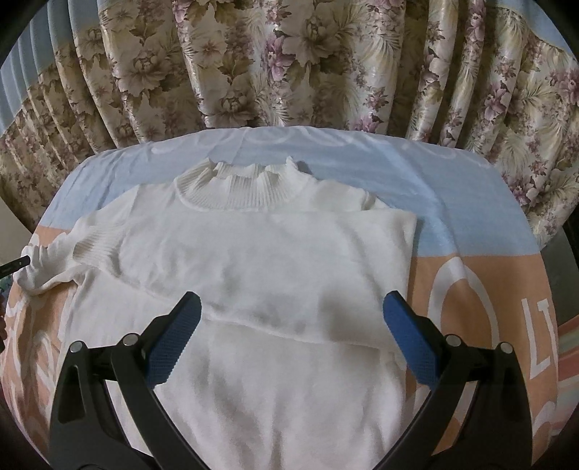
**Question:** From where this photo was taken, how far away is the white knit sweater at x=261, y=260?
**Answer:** Roughly 0.206 meters

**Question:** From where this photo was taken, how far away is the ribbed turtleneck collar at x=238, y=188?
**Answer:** Roughly 0.262 meters

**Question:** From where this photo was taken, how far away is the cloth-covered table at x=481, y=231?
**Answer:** Roughly 0.214 meters

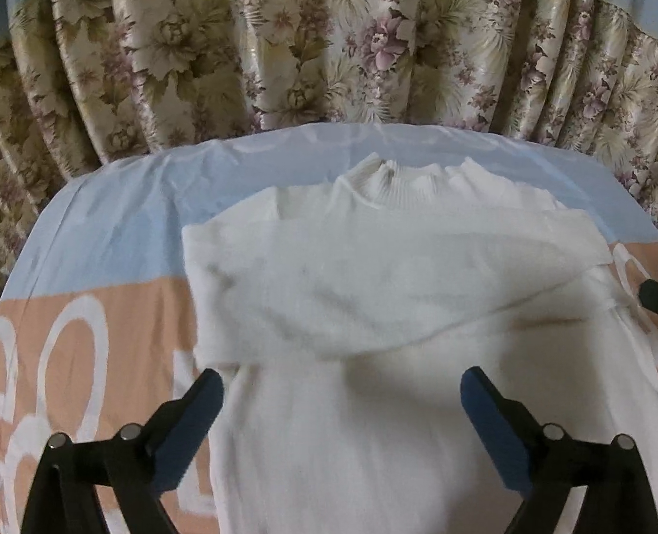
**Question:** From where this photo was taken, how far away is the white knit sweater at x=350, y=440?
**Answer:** Roughly 0.146 meters

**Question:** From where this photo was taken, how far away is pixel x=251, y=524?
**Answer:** Roughly 0.113 meters

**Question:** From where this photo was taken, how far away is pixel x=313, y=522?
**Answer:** Roughly 0.116 meters

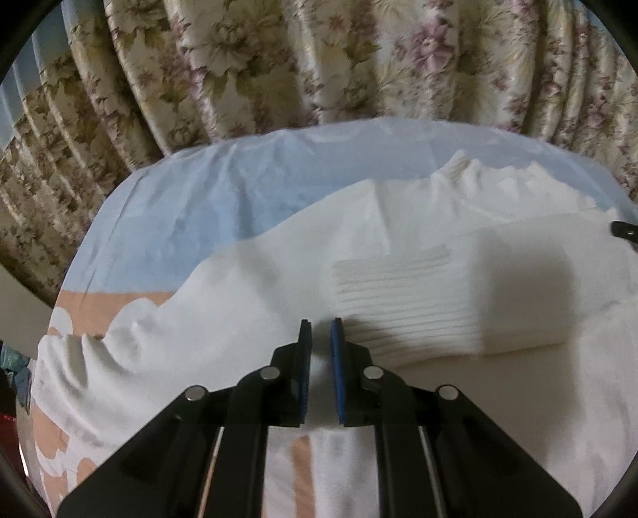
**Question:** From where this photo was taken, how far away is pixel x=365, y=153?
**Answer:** Roughly 0.235 meters

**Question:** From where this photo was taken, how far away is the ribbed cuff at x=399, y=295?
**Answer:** Roughly 0.139 meters

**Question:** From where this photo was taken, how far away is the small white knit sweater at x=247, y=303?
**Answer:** Roughly 0.142 meters

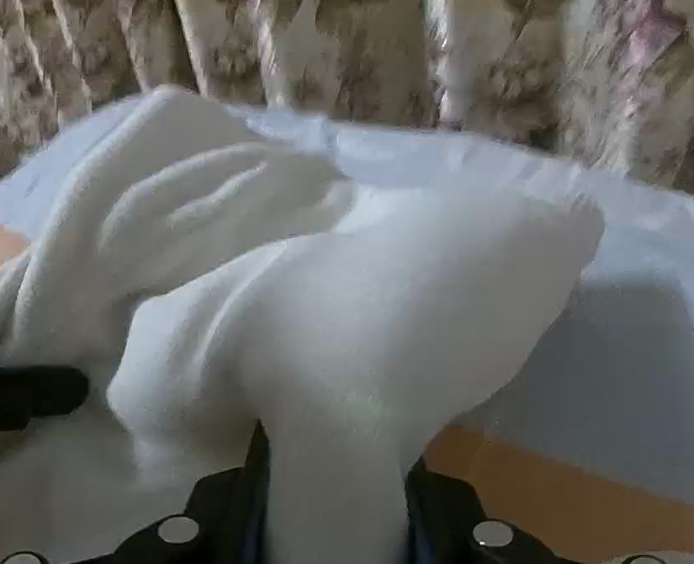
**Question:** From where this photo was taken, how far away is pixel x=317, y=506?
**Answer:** Roughly 0.093 meters

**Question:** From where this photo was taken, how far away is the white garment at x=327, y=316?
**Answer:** Roughly 0.122 meters

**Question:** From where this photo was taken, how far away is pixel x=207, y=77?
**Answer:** Roughly 0.707 meters

